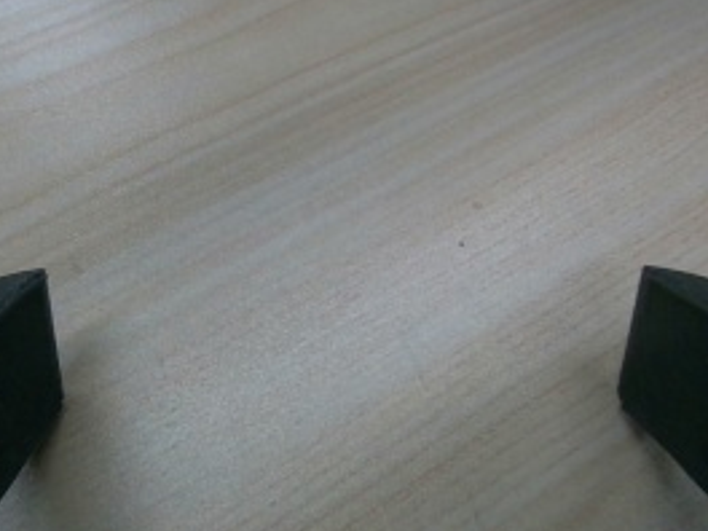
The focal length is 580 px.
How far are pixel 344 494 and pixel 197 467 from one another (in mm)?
28

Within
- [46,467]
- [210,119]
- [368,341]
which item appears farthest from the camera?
[210,119]

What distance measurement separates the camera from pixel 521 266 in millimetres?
137

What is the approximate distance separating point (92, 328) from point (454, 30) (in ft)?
0.42

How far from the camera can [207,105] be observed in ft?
0.48

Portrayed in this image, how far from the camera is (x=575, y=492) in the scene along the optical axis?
4.58 inches

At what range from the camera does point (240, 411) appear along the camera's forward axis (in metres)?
0.11

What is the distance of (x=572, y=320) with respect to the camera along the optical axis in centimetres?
13.3

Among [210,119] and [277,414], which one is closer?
[277,414]

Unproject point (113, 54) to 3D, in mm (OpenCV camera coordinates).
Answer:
(-66, -58, 152)

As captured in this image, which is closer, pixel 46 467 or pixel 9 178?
pixel 46 467

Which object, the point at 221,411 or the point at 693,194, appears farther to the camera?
the point at 693,194

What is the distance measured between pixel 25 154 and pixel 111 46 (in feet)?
0.13

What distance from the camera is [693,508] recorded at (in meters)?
0.12

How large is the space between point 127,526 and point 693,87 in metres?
0.18

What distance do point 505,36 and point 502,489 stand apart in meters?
0.12

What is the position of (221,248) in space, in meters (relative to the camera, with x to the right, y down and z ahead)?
(-0.030, -0.004, 0.130)

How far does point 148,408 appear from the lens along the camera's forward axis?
0.368ft

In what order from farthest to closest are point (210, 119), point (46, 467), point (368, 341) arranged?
point (210, 119), point (368, 341), point (46, 467)

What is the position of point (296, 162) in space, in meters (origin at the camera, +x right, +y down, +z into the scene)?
(-0.015, -0.026, 0.143)

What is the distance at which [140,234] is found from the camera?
129mm

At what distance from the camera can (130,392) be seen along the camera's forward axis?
0.11 meters

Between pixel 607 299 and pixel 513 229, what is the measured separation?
25 mm
